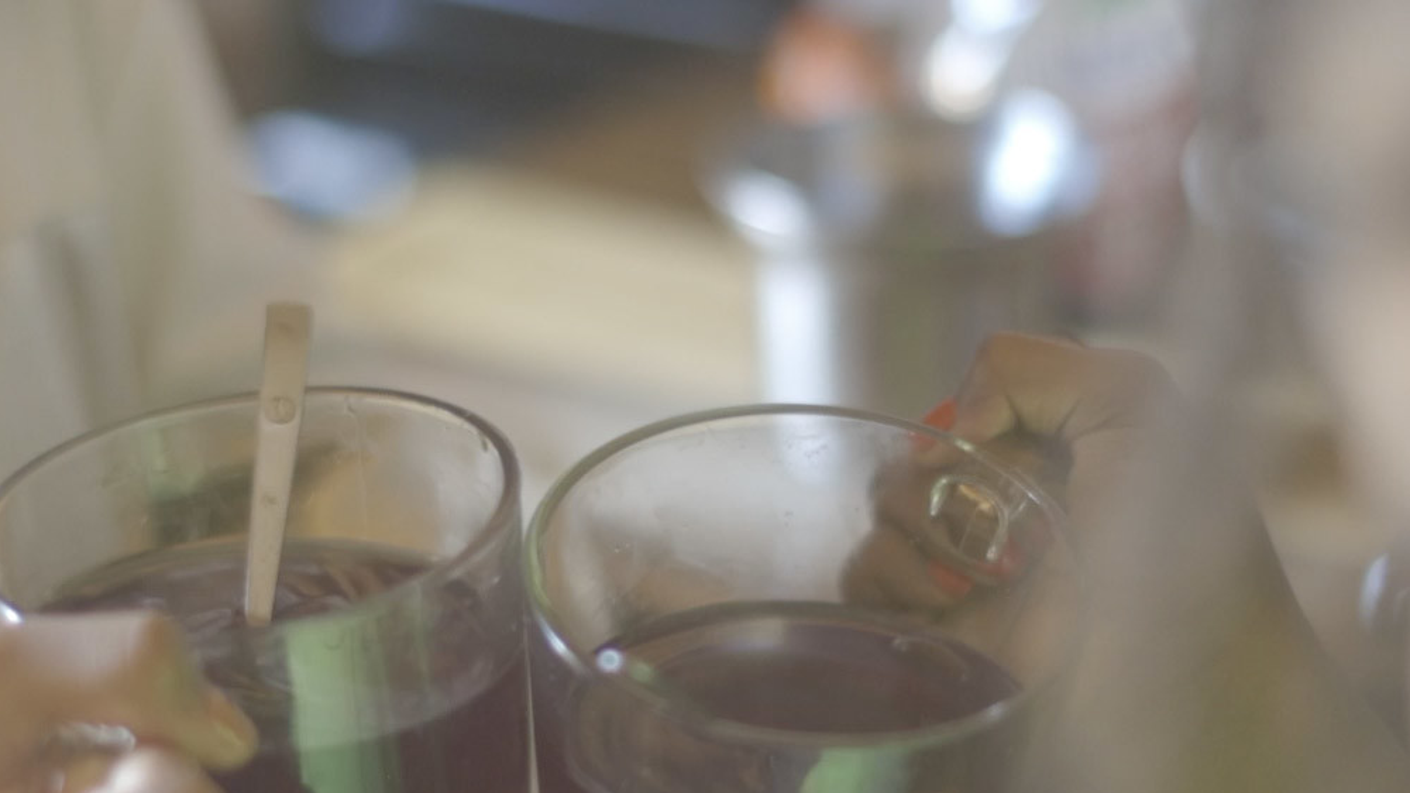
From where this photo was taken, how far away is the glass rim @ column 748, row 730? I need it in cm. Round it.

36 cm

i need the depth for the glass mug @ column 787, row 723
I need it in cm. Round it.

39 cm

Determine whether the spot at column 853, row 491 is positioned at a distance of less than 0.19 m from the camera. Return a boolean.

false

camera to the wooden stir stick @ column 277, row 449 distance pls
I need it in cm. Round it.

41 cm

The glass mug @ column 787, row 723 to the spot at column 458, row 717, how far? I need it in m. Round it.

0.05 m

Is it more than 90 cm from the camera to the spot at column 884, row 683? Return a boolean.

false

